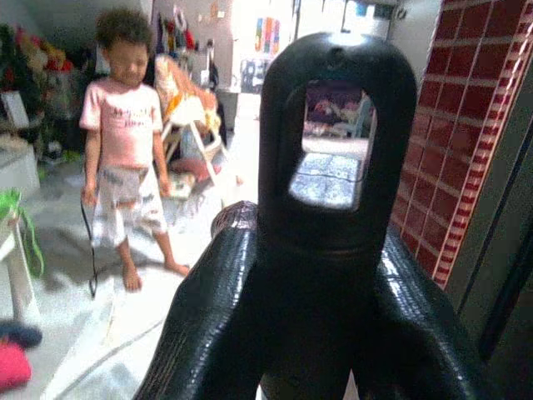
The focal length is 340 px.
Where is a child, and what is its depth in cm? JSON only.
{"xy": [121, 117], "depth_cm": 115.8}
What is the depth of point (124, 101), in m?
1.152
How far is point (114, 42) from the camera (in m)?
1.004
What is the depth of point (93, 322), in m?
1.184
